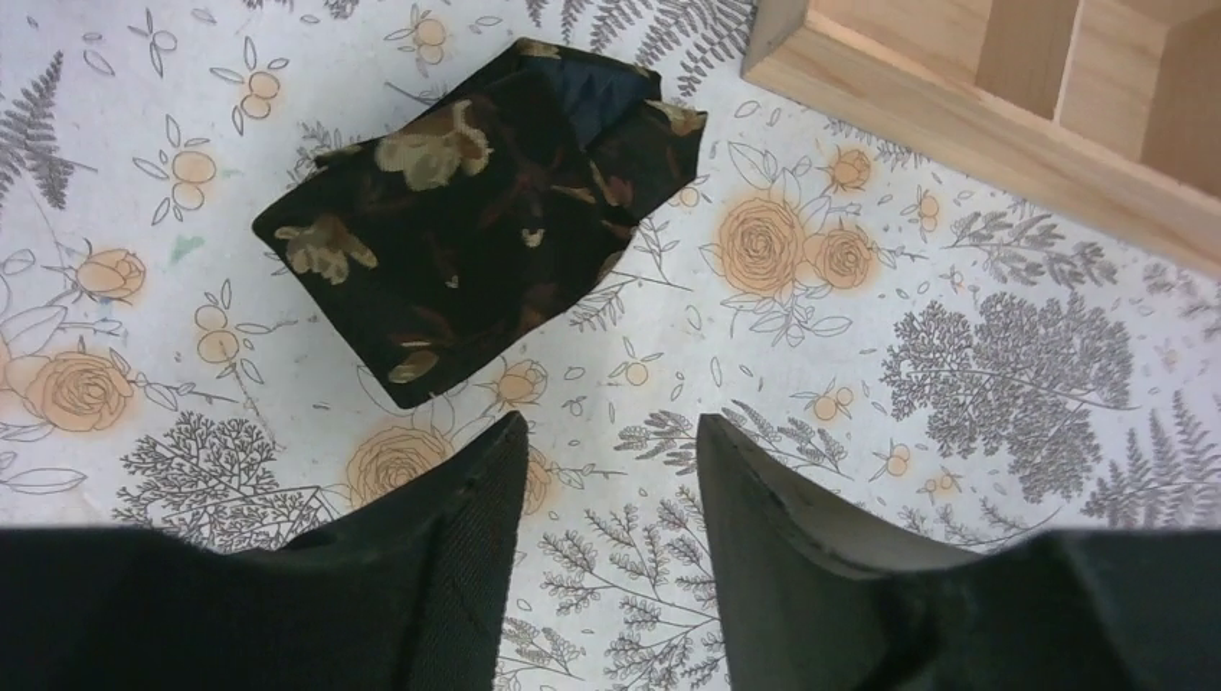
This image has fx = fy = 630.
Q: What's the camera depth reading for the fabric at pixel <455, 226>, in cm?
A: 17.1
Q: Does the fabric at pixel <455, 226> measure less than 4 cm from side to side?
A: No
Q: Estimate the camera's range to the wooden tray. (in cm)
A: 24.4
